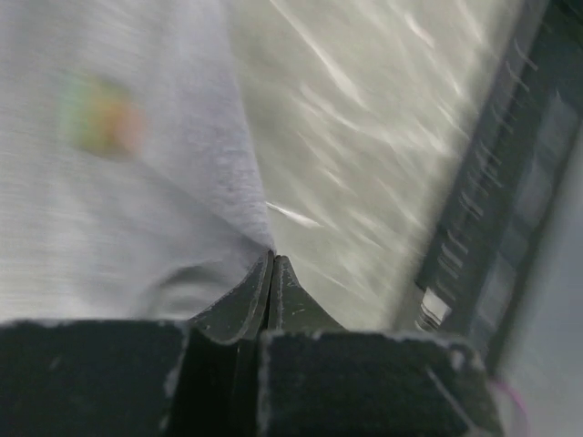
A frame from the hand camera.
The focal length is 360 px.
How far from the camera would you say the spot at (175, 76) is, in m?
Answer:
0.215
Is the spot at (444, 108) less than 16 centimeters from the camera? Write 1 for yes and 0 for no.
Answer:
0
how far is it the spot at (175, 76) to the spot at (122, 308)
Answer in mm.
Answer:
140
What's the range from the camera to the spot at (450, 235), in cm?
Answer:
31.9
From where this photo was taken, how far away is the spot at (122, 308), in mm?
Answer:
196
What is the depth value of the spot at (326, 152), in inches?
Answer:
10.5
